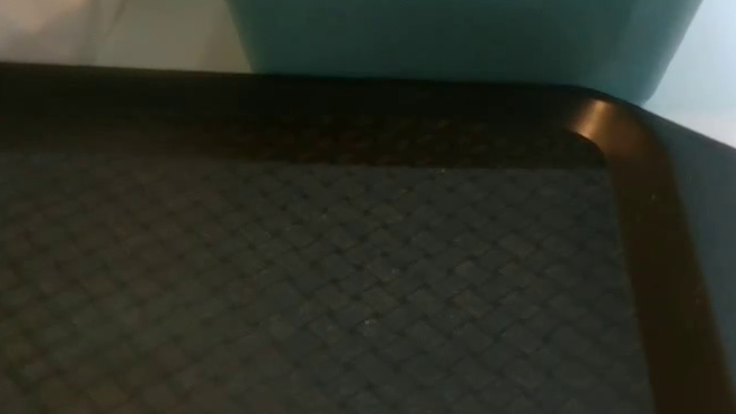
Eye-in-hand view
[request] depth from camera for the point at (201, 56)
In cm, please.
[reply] I'd estimate 44 centimetres.
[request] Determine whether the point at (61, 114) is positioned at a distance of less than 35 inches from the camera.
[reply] yes
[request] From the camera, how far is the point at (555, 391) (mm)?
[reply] Somewhere near 299 millimetres.
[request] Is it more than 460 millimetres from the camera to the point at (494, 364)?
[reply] no
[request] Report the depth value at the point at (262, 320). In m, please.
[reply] Depth: 0.32 metres.
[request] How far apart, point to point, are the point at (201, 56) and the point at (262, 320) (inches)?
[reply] 6 inches
